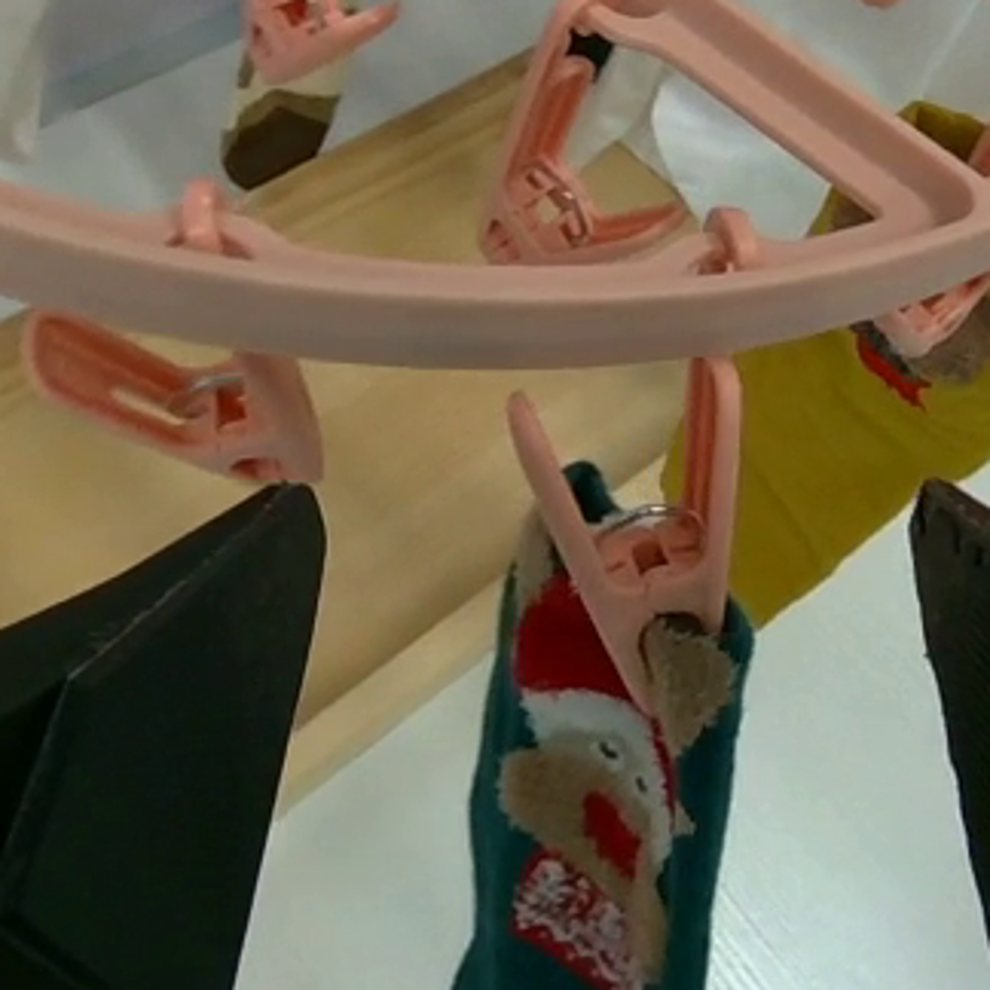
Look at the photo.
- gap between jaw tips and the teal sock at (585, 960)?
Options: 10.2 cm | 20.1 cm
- 10.2 cm
